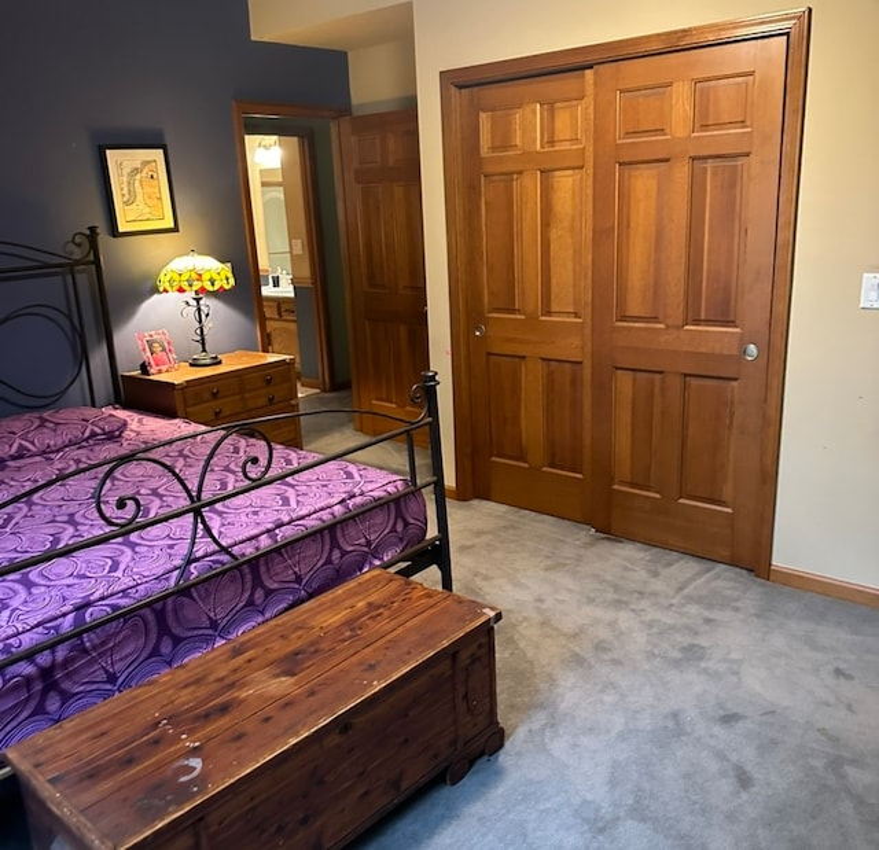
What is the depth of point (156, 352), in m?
4.164
